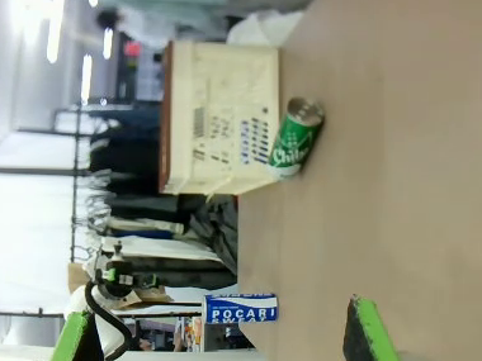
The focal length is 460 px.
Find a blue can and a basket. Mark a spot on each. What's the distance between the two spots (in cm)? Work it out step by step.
Blue can: at (249, 307), depth ≈ 79.3 cm
Basket: at (221, 101), depth ≈ 81.0 cm
Offset in the image plane ≈ 36.7 cm
Depth offset = 81.0 - 79.3 = 1.7 cm
Distance = √(offset in the image plane² + depth offset²) = √(36.7² + 1.7²) = 36.7 cm
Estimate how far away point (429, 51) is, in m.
0.363
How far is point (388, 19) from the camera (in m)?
0.437
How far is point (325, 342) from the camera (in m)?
0.570
